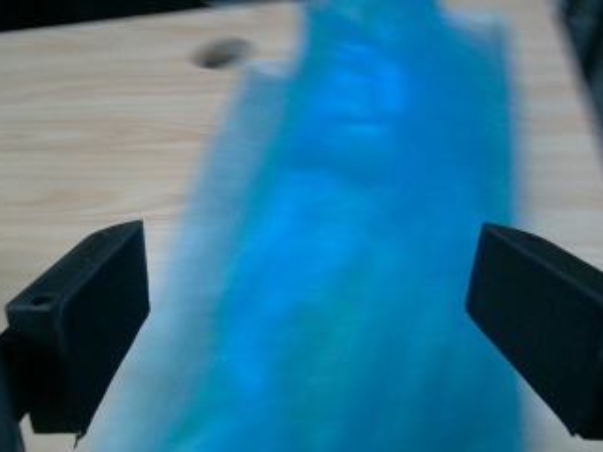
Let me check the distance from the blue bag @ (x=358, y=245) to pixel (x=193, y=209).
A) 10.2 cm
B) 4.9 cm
A)
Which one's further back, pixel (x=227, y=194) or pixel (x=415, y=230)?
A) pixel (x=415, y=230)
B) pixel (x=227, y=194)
B)
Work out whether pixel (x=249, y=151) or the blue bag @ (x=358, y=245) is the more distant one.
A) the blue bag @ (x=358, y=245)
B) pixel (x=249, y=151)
B)
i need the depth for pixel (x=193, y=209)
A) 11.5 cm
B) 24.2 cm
B)
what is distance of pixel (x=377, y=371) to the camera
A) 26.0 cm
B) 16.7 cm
B)
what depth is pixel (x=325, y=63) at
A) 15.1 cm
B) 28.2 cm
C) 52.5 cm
B)
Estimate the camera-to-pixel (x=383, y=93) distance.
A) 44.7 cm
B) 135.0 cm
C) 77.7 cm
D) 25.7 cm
D)
